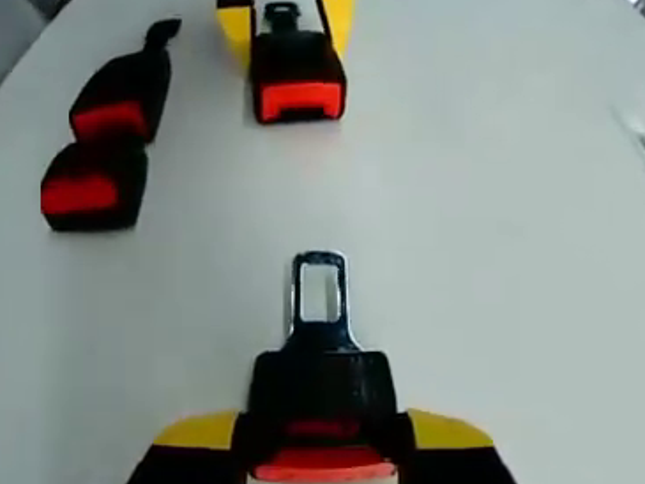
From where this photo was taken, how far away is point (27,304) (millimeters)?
144 millimeters
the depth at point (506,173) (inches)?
8.0 inches
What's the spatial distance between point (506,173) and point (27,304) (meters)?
0.275 meters
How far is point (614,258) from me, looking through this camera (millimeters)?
181 millimeters
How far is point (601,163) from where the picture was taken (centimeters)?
22.2 centimeters
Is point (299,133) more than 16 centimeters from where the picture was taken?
yes
